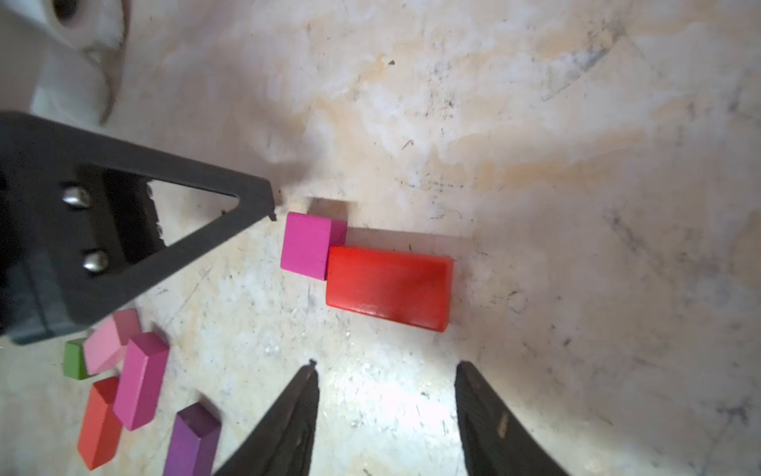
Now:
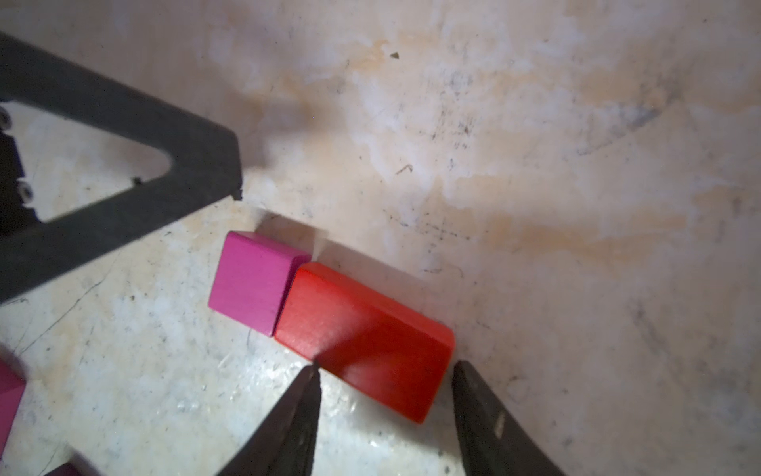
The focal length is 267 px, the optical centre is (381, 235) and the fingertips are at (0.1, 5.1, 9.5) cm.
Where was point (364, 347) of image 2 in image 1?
[387, 288]
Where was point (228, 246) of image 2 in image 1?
[288, 225]
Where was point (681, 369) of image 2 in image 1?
[662, 262]
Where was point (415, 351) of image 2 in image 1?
[427, 282]
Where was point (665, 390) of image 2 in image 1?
[649, 284]
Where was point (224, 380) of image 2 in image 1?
[295, 327]
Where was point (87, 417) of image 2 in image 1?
[208, 367]
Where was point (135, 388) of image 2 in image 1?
[236, 342]
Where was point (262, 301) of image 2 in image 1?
[315, 256]
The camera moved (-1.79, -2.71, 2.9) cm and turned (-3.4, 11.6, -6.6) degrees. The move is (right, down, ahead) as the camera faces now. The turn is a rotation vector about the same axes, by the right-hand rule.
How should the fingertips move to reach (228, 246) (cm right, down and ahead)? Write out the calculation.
Match in image 1: (288, 225)
Lens distortion: small
Corrected for the turn = (288, 225) rotated by (3.4, -11.6, 6.6) degrees = (224, 192)
Disparity in y = 192 - 246 = -54 px
Pixels from centre = 192 - 235 = -43 px
Depth = (focal length · move down - pixels from centre · move ahead) / disparity = (267 · (-2.71) - (-43) · 2.9) / (-54) = (-723.57 - (-124.7)) / (-54) = -598.87 / (-54) = 11.1 cm
Right of the camera = (x - centre x) · depth / focal length = (228 - 381) · 11.1 / 267 = -6.4 cm
Down from the camera = (y - centre y) · depth / focal length = (246 - 235) · 11.1 / 267 = 0.5 cm
From the fingertips = (right, down, depth) - fingertips = (-6.4, 0.5, 11.1) - (0.1, 5.1, 9.5) = (-6.5, -4.6, 1.6) cm
Between the fingers? no
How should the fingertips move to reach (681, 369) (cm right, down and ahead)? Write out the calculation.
Match in image 1: (662, 262)
Lens distortion: small
Corrected for the turn = (662, 262) rotated by (3.4, -11.6, 6.6) degrees = (563, 267)
Disparity in x = 563 - 681 = -118 px
Pixels from centre = 563 - 381 = 182 px
Depth = (focal length · move right - pixels from centre · move ahead) / disparity = (267 · (-1.79) - 182 · 2.9) / (-118) = (-477.93 - 527.8) / (-118) = -1005.73 / (-118) = 8.5 cm
Right of the camera ≈ 9.6 cm
Down from the camera ≈ 4.0 cm
From the fingertips = (right, down, depth) - fingertips = (9.6, 4.0, 8.5) - (0.1, 5.1, 9.5) = (9.5, -1.1, -1.0) cm
Between the fingers? no
